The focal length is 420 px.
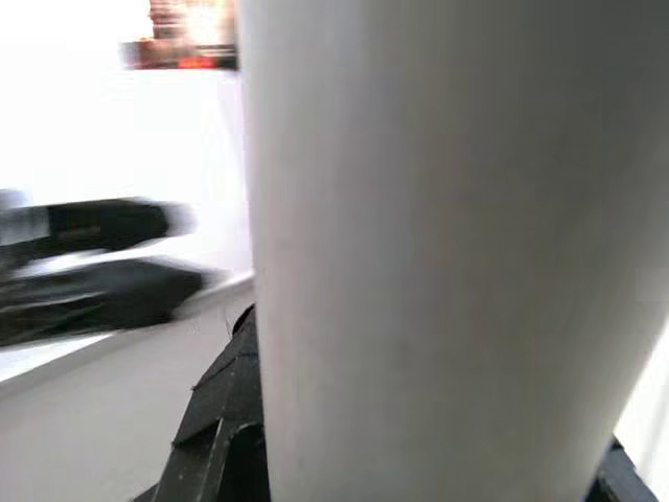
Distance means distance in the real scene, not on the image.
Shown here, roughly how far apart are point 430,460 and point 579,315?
0.085 feet

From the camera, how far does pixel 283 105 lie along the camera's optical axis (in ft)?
0.151

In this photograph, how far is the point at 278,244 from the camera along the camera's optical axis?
5.2cm

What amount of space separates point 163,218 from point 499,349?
23.0 cm

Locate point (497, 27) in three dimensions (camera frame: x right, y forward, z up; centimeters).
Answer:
(1.5, 4.0, 2.1)

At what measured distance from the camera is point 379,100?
42 mm

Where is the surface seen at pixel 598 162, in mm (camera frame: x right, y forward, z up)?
(26, 43, 9)

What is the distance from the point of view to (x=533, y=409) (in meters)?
0.051

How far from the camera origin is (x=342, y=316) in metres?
0.050

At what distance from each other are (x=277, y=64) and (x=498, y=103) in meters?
0.023

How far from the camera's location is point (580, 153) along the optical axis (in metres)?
0.042

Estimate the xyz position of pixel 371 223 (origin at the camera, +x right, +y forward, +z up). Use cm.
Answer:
(0.4, 4.6, 0.3)

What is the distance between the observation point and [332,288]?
49mm

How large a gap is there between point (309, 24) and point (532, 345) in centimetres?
4.2

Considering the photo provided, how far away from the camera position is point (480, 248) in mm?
45

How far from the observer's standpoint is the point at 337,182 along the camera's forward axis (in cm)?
4.6

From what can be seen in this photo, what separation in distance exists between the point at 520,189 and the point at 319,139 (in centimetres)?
2.1
